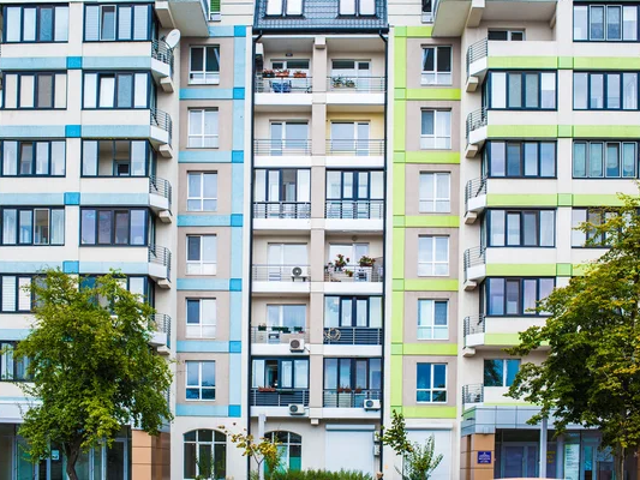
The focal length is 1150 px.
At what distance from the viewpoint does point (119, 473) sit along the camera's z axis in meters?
44.1

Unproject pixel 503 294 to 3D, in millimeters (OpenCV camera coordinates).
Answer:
(6764, 2012, 42306)

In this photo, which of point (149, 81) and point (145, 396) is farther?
point (149, 81)

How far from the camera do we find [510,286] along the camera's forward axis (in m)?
42.4

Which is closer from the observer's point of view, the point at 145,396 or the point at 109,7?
the point at 145,396

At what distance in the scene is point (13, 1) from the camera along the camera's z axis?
4343cm

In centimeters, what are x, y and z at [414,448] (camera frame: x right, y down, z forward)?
(363, 797, 4392)

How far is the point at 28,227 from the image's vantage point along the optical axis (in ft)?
140

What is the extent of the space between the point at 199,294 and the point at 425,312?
352 inches

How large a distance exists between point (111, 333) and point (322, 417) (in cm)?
1278

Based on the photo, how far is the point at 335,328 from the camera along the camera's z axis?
1790 inches

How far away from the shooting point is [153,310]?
120 ft

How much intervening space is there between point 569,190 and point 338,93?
1009cm

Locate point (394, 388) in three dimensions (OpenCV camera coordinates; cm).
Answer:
(290, 577, 4470)

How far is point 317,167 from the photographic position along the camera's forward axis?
150 feet

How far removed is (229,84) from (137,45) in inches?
177

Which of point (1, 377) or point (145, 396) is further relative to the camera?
point (1, 377)

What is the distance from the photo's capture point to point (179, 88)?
46.0 metres

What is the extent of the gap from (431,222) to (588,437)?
10.2 meters

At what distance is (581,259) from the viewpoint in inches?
1673

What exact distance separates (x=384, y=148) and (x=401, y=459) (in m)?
12.3
